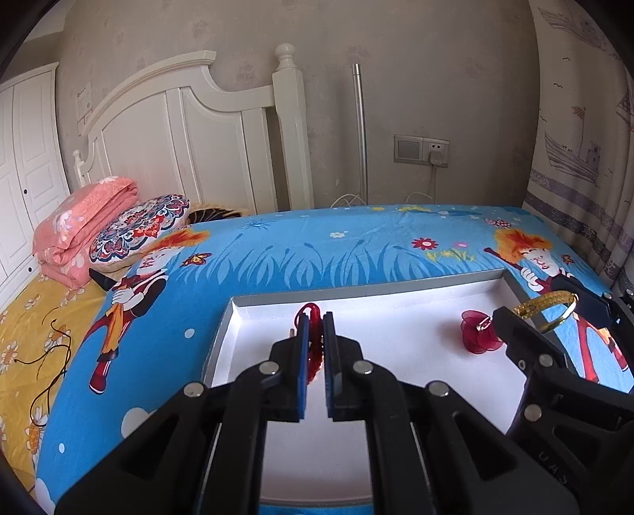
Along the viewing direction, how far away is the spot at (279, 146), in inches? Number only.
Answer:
27.5
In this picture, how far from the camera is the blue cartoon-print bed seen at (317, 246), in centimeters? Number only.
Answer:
33.6
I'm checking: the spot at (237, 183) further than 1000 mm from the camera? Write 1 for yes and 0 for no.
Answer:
0
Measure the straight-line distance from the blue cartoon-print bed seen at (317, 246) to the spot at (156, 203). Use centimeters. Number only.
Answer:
59.0
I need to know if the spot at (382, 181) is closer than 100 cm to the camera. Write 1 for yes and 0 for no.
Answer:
1
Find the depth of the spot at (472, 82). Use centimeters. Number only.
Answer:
46.1
